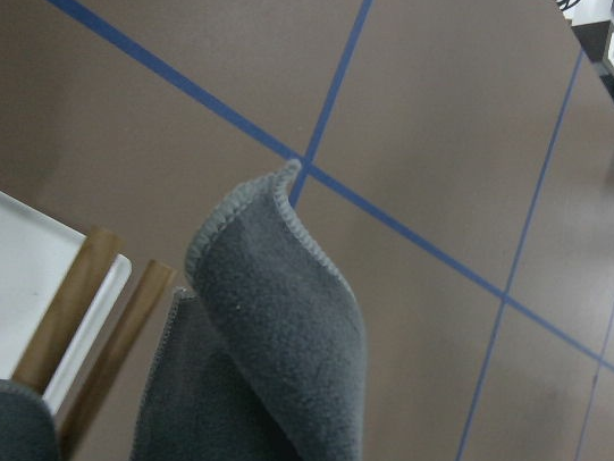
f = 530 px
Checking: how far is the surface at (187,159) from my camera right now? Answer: roughly 39.2 cm
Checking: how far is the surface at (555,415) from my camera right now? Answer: roughly 91.1 cm
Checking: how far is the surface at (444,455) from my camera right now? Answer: roughly 68.3 cm
